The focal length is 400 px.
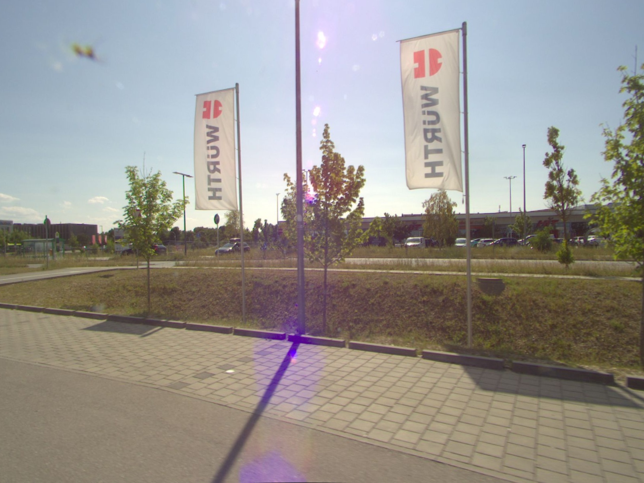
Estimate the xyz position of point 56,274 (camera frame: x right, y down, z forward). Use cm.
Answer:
(-1230, 148, 1757)

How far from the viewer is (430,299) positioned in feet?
39.7

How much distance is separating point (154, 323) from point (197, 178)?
6.50 meters

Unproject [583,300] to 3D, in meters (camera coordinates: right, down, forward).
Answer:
(6.84, 1.50, 10.81)

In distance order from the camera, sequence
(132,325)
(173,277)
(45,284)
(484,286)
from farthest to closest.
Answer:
(173,277) > (45,284) > (484,286) > (132,325)

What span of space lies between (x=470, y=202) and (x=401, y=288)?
389 cm

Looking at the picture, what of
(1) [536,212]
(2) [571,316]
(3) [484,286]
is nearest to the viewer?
(2) [571,316]

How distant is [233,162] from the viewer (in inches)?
516

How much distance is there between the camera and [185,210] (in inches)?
552

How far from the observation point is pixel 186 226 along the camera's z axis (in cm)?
3325

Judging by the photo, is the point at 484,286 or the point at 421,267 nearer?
the point at 484,286

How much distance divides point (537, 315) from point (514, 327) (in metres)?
0.73

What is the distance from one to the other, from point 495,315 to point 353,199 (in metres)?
5.00

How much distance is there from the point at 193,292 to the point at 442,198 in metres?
28.8

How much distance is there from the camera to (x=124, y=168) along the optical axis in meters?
13.1

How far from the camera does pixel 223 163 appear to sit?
42.8 ft

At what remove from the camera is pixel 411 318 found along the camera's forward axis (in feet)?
38.6

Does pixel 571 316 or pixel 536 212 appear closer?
pixel 571 316

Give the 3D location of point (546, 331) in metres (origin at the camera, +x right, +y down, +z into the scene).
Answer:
(5.60, 2.18, 10.20)

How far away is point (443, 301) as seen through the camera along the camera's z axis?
11.9 metres

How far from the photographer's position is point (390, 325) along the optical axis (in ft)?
38.7

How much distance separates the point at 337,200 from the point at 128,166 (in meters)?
7.39

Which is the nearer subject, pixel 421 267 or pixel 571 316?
pixel 571 316
